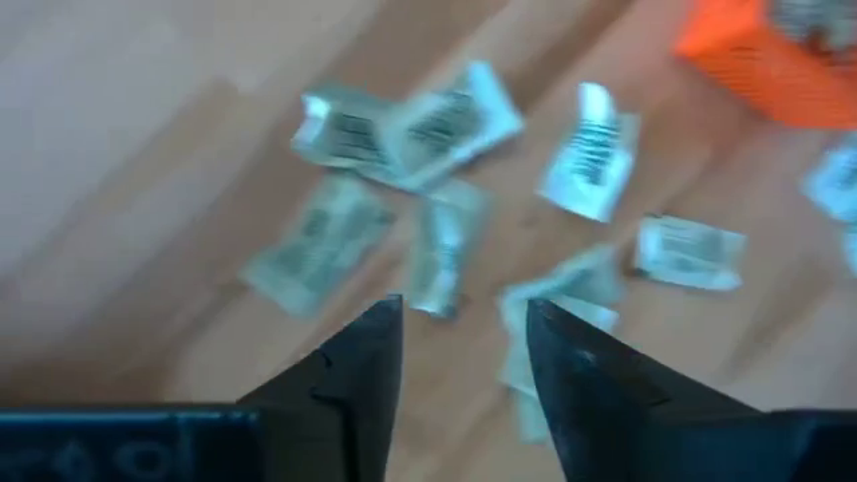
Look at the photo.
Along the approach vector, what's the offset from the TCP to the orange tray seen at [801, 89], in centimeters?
11.7
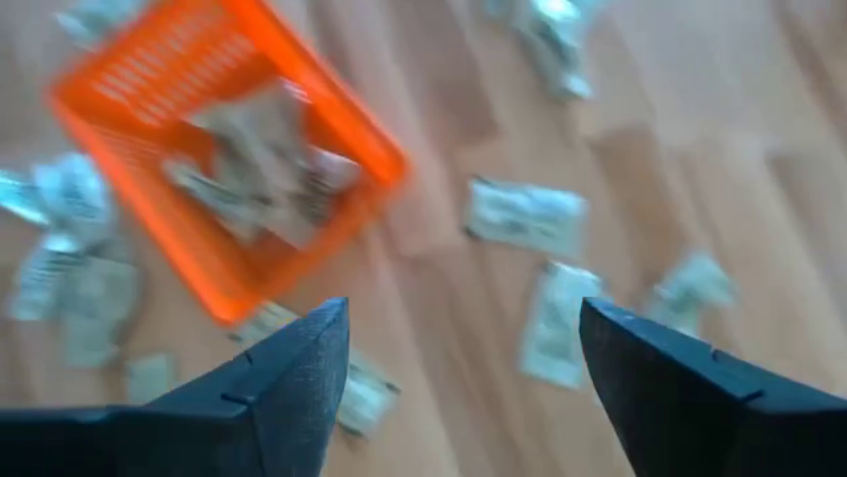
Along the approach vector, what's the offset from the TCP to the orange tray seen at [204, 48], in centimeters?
16.8
